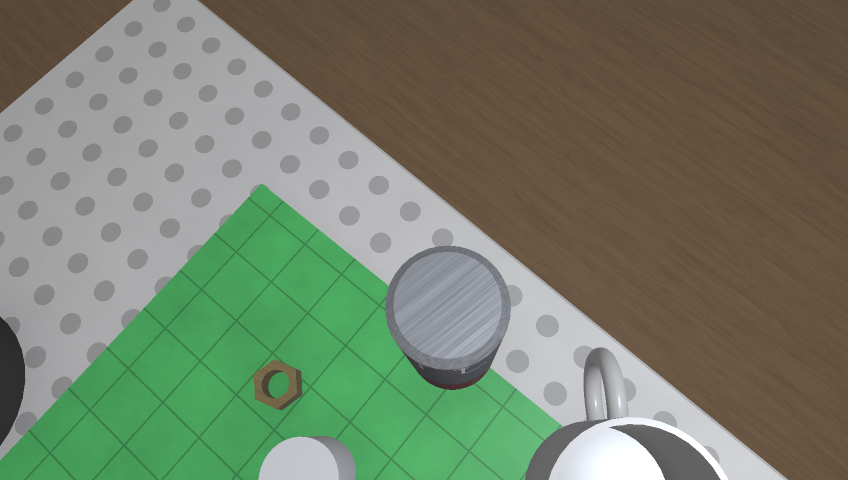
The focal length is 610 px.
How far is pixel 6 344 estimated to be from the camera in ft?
1.25

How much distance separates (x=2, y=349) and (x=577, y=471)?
0.36 metres

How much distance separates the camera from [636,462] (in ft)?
1.15

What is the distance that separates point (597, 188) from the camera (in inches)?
48.55

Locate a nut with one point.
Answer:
[264,382]

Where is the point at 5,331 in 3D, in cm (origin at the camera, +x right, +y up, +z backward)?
(-26.9, -5.9, -39.0)

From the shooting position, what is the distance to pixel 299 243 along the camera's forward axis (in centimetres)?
40.6

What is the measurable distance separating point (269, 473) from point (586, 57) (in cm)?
121.8

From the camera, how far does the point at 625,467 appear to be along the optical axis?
349 mm

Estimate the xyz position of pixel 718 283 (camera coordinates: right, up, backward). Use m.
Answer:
(0.563, -0.083, -1.161)

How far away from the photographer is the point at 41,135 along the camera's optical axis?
0.45m

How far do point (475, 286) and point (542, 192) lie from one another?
101.5 cm

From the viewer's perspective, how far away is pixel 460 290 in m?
0.25

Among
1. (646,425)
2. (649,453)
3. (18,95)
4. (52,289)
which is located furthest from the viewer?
(18,95)

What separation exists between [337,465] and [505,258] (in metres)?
0.17

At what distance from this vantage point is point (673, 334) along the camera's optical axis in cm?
113.7

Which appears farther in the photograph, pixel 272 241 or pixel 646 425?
pixel 272 241

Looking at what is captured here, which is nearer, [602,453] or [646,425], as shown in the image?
[646,425]
